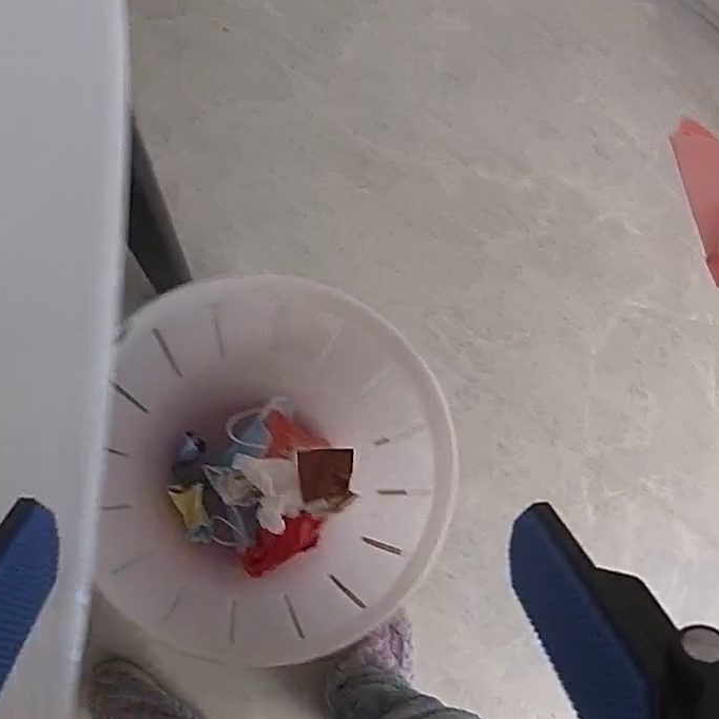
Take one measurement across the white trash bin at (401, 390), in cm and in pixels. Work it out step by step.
Real size ≈ 25.5 cm
Opposite edges: (261, 668), (301, 278)
Size in the image = sqrt((301 - 261)^2 + (668 - 278)^2) = 392 px
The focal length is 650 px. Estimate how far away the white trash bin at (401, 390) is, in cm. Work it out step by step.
Distance = focal length * real size / size in the image = 650 * 25.5 / 392 = 42.3 cm
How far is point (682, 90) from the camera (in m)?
1.128
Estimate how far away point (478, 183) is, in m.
1.019
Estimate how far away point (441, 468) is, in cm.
40.4
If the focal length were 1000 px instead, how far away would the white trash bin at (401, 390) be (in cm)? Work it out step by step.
Distance = focal length * real size / size in the image = 1000 * 25.5 / 392 = 65.1 cm
